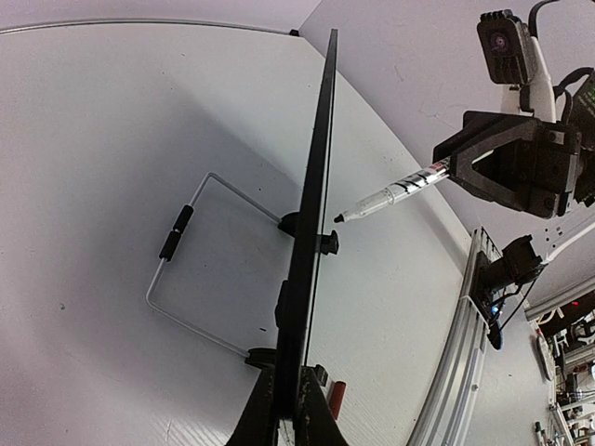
Is the surface at <195, 86> more distant from the camera than 69 cm? True or false?
false
If I drew a straight line from the surface at <115, 144> to the surface at <182, 407>, how long would it be? Give it in centimetres. Leave out the unit.
25.3
Compute the norm of the vector from the surface at <322, 340> to the surface at <343, 274>. Give it in centimetres. Leave out the unit.
9.5
dist the surface at <55, 177> to the surface at <527, 162>? Give it in centimetres. Leave out the unit.
38.0
Which is closer: the surface at <322, 340>, the surface at <55, 177>?
surface at <55, 177>
I need to know which is nearer the camera, the surface at <343, 274> or the surface at <115, 144>.
surface at <115, 144>
How far away does the surface at <182, 407> sit from the point where this was shot? Give it in centimetres. Leave out the unit.
20.0
what depth is the surface at <527, 162> at
Give it in centimetres. Leave out the unit.
17.6
